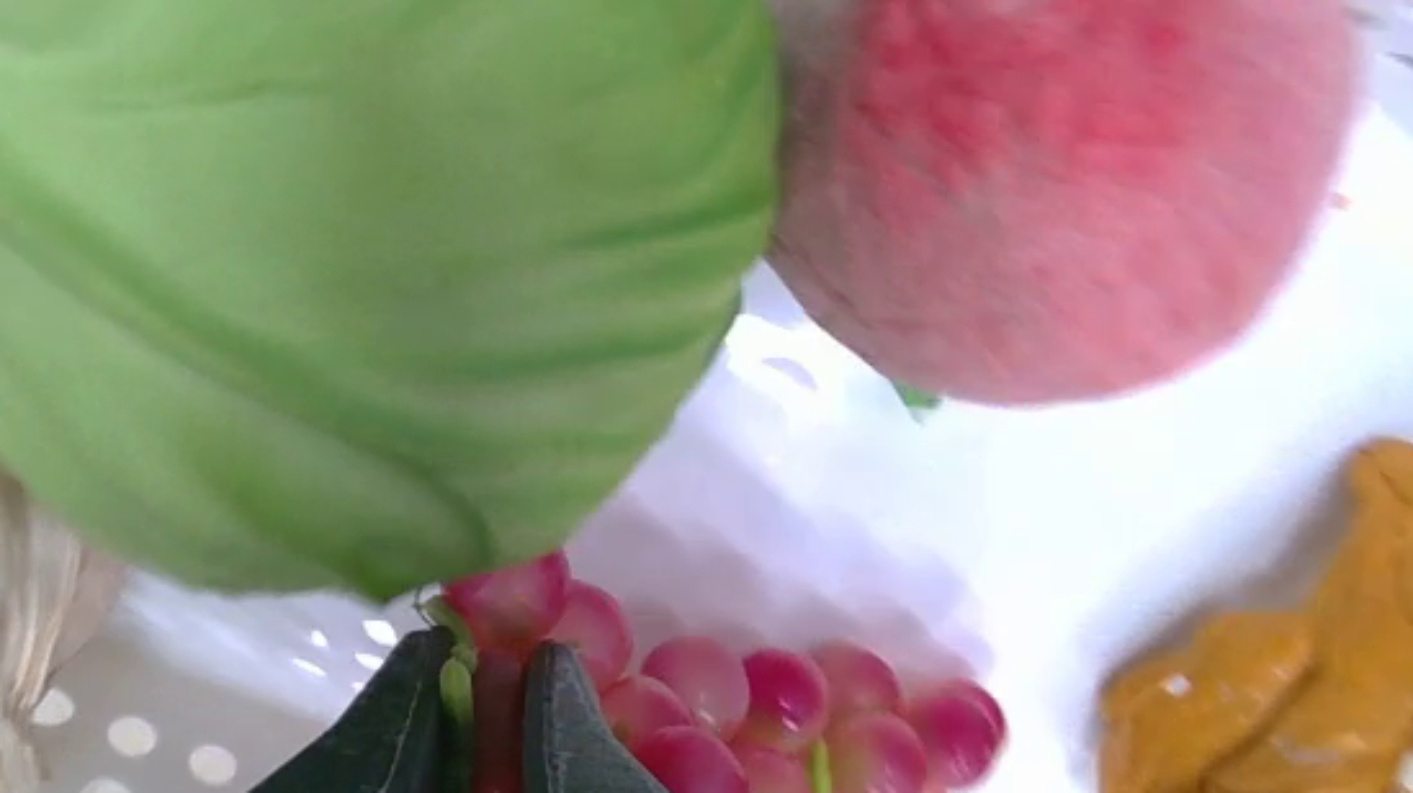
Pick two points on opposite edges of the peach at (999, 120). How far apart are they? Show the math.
Real size ≈ 5.7 cm
Edge pixels: (792, 102), (1341, 152)
Size in pixels = √((1341 - 792)² + (152 - 102)²) = 551 px
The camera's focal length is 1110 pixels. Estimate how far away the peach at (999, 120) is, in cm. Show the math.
Depth = focal length · real size / size in pixels = 1110 · 5.7 / 551 = 11.5 cm
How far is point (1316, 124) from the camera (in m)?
0.112
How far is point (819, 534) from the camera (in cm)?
21.1
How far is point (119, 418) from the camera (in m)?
0.112
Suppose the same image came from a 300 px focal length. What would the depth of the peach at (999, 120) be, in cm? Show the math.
Depth = focal length · real size / size in pixels = 300 · 5.7 / 551 = 3.1 cm
